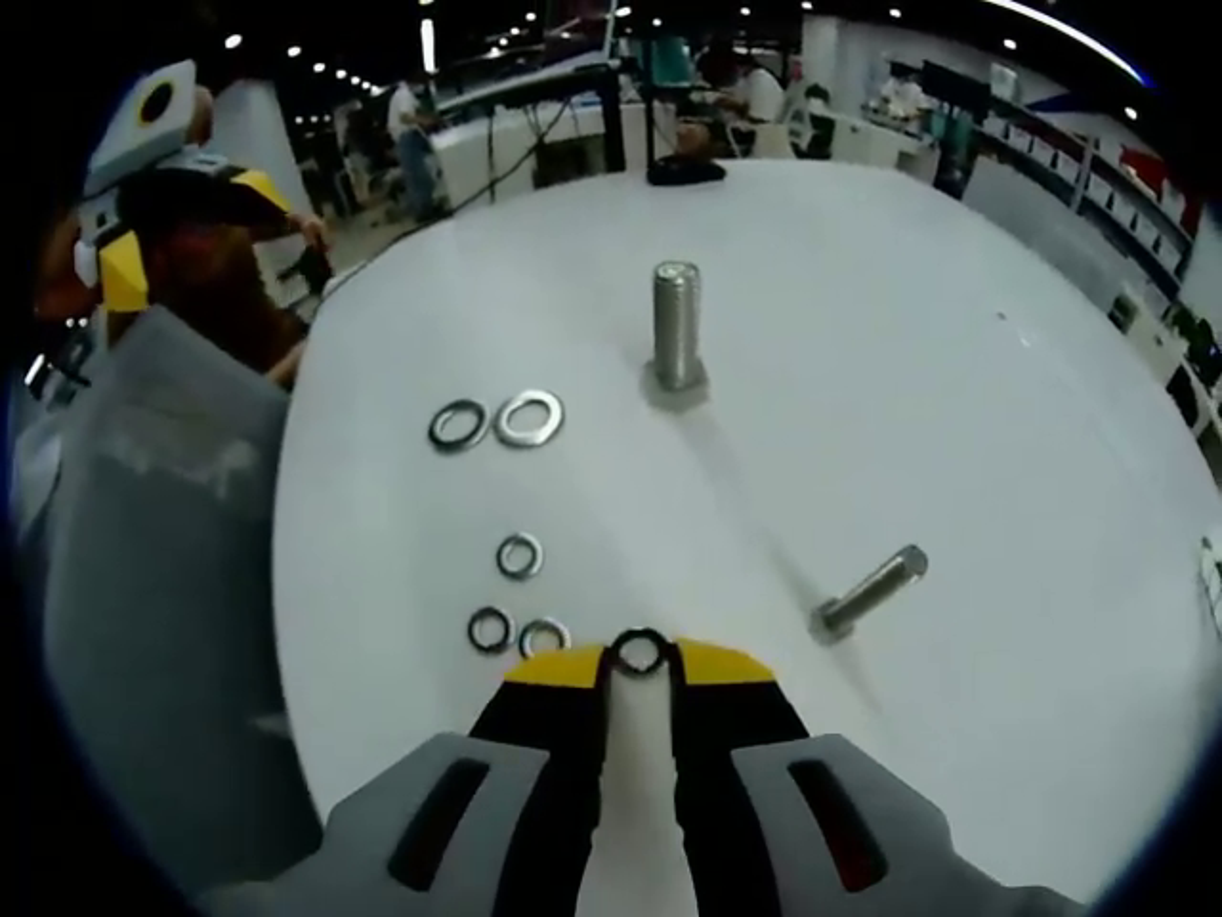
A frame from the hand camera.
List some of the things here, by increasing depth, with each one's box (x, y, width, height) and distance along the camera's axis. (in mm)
silver metal bolt: [813, 544, 115, 96]; 115 mm
silver metal bolt: [653, 262, 52, 130]; 143 mm

